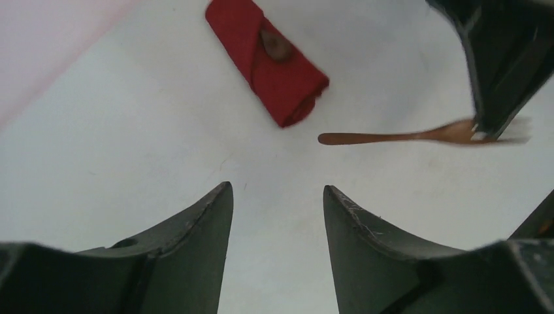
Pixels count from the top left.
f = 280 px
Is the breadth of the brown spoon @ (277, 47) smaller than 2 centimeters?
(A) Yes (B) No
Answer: (B) No
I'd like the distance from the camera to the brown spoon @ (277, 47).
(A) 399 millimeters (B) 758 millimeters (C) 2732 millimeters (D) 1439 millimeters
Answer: (A) 399 millimeters
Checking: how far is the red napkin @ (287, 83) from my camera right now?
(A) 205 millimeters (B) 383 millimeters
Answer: (B) 383 millimeters
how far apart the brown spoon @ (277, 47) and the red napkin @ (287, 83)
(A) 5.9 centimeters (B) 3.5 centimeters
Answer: (A) 5.9 centimeters
